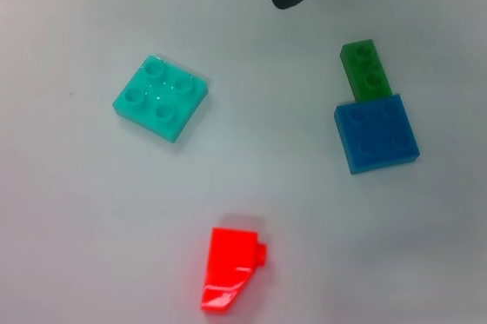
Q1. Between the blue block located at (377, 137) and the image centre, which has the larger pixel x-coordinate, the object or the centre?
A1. the object

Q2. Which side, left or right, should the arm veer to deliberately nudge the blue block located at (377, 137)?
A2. right

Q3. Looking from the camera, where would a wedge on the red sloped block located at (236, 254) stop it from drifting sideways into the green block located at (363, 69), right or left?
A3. right

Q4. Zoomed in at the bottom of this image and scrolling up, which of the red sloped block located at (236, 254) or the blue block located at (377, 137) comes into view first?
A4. the red sloped block

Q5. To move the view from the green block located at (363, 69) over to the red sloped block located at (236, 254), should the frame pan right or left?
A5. left

